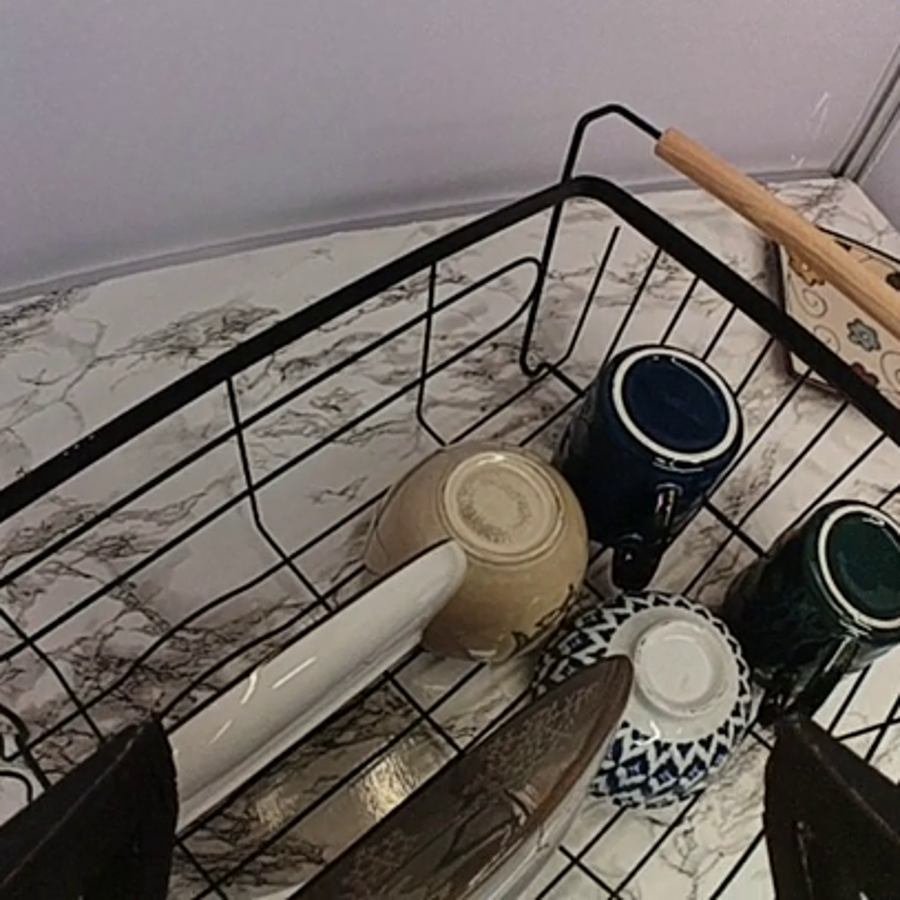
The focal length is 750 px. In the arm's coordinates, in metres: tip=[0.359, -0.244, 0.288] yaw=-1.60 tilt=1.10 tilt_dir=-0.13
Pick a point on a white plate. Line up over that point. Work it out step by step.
White plate: at (242, 728)
Where the gripper would land: (364, 845)
Gap right in the image ≈ -0.042 m
Gap up in the image ≈ 0.021 m
Image right, in the arm's axes = (cos(yaw), sin(yaw)) = (cos(-1.60), sin(-1.60)) = (-0.029, -1.000)
Image up, in the arm's axes = (-sin(yaw), cos(yaw)) = (1.000, -0.029)
Move = gap right * image right + gap up * image up = -0.042 * (-0.029, -1.000) + 0.021 * (1.000, -0.029) = (0.022, 0.041) m
New position = tip + move = (0.359, -0.244) + (0.022, 0.041) = (0.381, -0.203) m
Length of the move = sqrt(0.022^2 + 0.041^2) = 0.047 m
Already lined up (within 0.02 m)? 0.047 >= 0.02, so no
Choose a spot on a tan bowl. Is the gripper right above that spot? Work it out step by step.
Tan bowl: at (494, 500)
Where the gripper would land: (364, 845)
Gap right in the image ≈ 0.050 m
Gap up in the image ≈ 0.154 m
Image right, in the arm's axes = (cos(yaw), sin(yaw)) = (cos(-1.60), sin(-1.60)) = (-0.029, -1.000)
Image up, in the arm's axes = (-sin(yaw), cos(yaw)) = (1.000, -0.029)
Move = gap right * image right + gap up * image up = 0.050 * (-0.029, -1.000) + 0.154 * (1.000, -0.029) = (0.153, -0.054) m
New position = tip + move = (0.359, -0.244) + (0.153, -0.054) = (0.512, -0.298) m
Length of the move = sqrt(0.153^2 + (-0.054)^2) = 0.162 m
Lined up (within 0.02 m)? 0.162 >= 0.02, so no
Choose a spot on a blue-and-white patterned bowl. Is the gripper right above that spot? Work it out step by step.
Blue-and-white patterned bowl: at (691, 713)
Where the gripper would land: (364, 845)
Gap right in the image ≈ 0.139 m
Gap up in the image ≈ 0.052 m
Image right, in the arm's axes = (cos(yaw), sin(yaw)) = (cos(-1.60), sin(-1.60)) = (-0.029, -1.000)
Image up, in the arm's axes = (-sin(yaw), cos(yaw)) = (1.000, -0.029)
Move = gap right * image right + gap up * image up = 0.139 * (-0.029, -1.000) + 0.052 * (1.000, -0.029) = (0.048, -0.141) m
New position = tip + move = (0.359, -0.244) + (0.048, -0.141) = (0.407, -0.385) m
Length of the move = sqrt(0.048^2 + (-0.141)^2) = 0.149 m
Lined up (within 0.02 m)? 0.149 >= 0.02, so no
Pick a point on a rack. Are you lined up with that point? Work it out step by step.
Rack: at (140, 569)
Where the gripper would land: (364, 845)
Gap right in the image ≈ -0.131 m
Gap up in the image ≈ 0.136 m
Image right, in the arm's axes = (cos(yaw), sin(yaw)) = (cos(-1.60), sin(-1.60)) = (-0.029, -1.000)
Image up, in the arm's axes = (-sin(yaw), cos(yaw)) = (1.000, -0.029)
Move = gap right * image right + gap up * image up = -0.131 * (-0.029, -1.000) + 0.136 * (1.000, -0.029) = (0.140, 0.127) m
New position = tip + move = (0.359, -0.244) + (0.140, 0.127) = (0.499, -0.117) m
Length of the move = sqrt(0.140^2 + 0.127^2) = 0.189 m
Lined up (within 0.02 m)? 0.189 >= 0.02, so no
